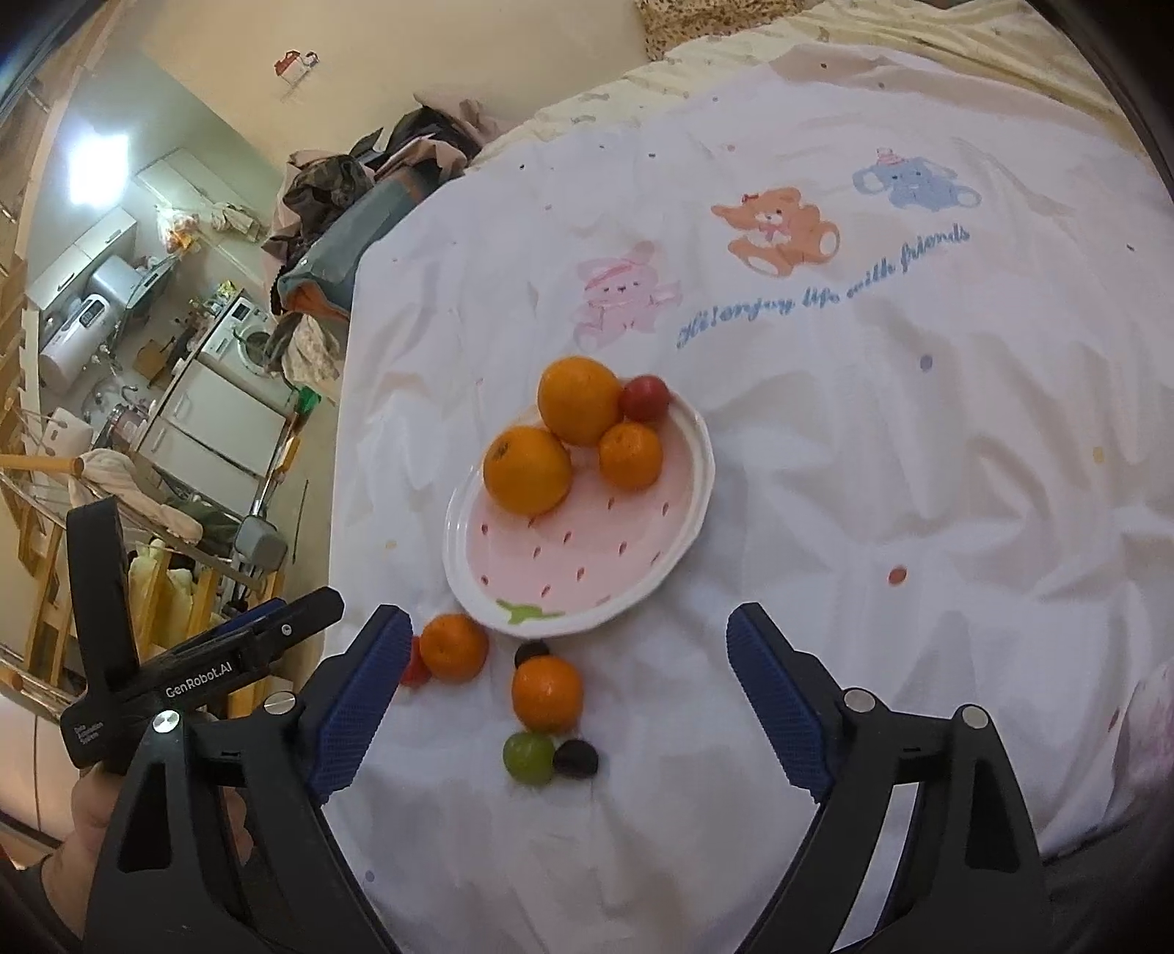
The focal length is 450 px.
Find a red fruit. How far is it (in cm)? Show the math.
Position in the image: (646, 395)
Endpoints: (620, 399), (670, 399)
Apparent size = 670 − 620 = 50 px
Actual size ≈ 3.2 cm
Depth = focal length × actual size / apparent size = 450 × 3.2 / 50 = 28.8 cm
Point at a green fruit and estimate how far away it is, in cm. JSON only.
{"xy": [527, 753], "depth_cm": 20.9}
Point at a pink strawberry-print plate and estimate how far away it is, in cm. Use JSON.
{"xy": [564, 571], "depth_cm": 28.9}
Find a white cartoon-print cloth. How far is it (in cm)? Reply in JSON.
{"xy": [907, 279], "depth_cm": 22.6}
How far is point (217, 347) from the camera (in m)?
1.973
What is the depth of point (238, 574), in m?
1.184
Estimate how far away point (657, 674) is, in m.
0.217
